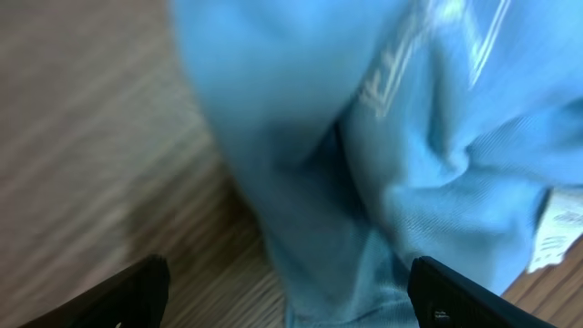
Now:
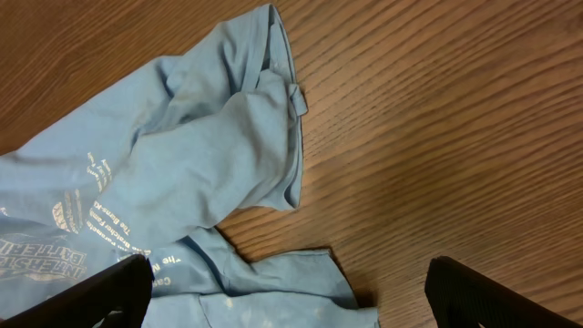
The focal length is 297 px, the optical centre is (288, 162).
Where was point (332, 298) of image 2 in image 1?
out of view
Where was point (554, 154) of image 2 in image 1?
out of view
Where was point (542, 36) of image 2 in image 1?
out of view
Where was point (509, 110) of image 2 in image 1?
out of view
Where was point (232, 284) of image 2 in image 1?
out of view
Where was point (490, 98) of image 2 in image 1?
out of view
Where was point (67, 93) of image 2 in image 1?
out of view
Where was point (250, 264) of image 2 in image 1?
out of view
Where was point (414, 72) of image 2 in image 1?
out of view
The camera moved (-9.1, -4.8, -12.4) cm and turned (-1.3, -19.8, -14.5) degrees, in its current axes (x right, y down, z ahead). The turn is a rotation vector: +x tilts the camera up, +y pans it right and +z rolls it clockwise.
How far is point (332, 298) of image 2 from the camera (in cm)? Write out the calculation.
Match in image 1: out of view, so can't triangulate
Estimated depth ≈ 26.4 cm
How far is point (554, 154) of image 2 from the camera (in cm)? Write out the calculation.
Match in image 1: out of view, so can't triangulate
Estimated depth ≈ 21.6 cm
